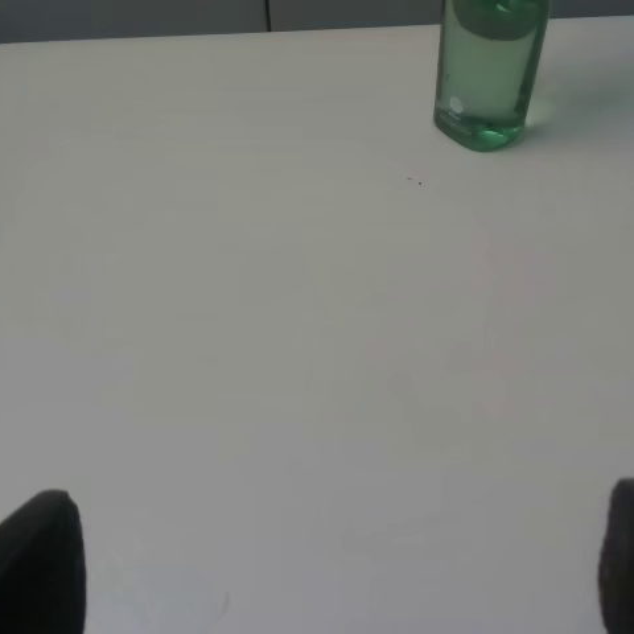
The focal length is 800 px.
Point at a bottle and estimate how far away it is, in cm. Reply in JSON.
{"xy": [492, 38], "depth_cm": 51.3}
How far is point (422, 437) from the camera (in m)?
0.43
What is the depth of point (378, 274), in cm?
50.2
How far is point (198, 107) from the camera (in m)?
0.61
